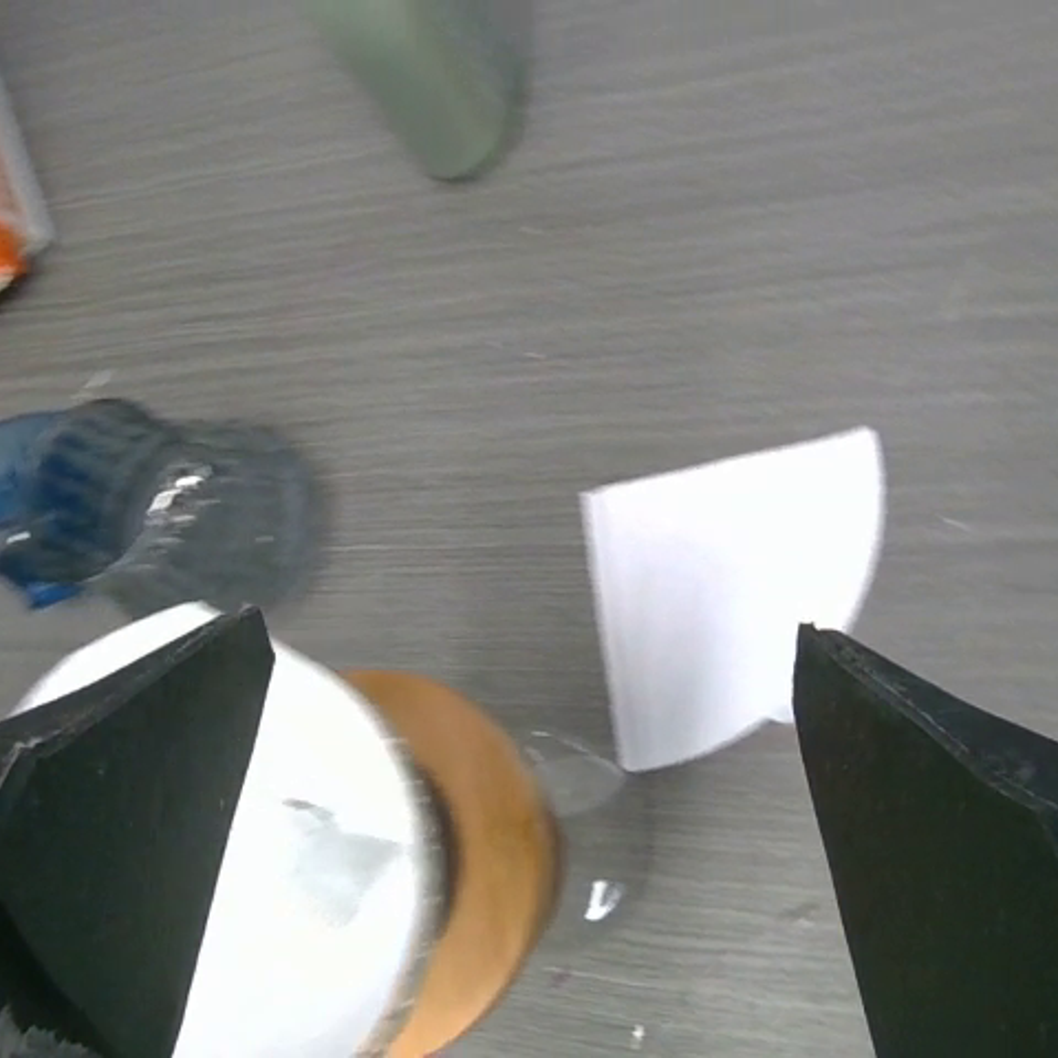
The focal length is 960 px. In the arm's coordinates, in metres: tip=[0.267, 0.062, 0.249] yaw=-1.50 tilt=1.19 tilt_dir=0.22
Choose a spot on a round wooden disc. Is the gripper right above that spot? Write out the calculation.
Round wooden disc: pixel (463, 748)
Where the gripper would land: (748, 742)
Error right in the image ~ -0.050 m
Error up in the image ~ -0.010 m
Image right, in the arm's axes = (cos(yaw), sin(yaw)) = (cos(-1.50), sin(-1.50)) = (0.071, -0.997)
Image up, in the arm's axes = (-sin(yaw), cos(yaw)) = (0.997, 0.071)
Move = error right * image right + error up * image up = -0.050 * (0.071, -0.997) + (-0.010) * (0.997, 0.071) = (-0.014, 0.049) m
New position = tip + move = (0.267, 0.062) + (-0.014, 0.049) = (0.253, 0.111) m
Distance to move = sqrt((-0.014)**2 + 0.049**2) = 0.051 m
Lined up (within 0.02 m)? 0.051 >= 0.02, so no
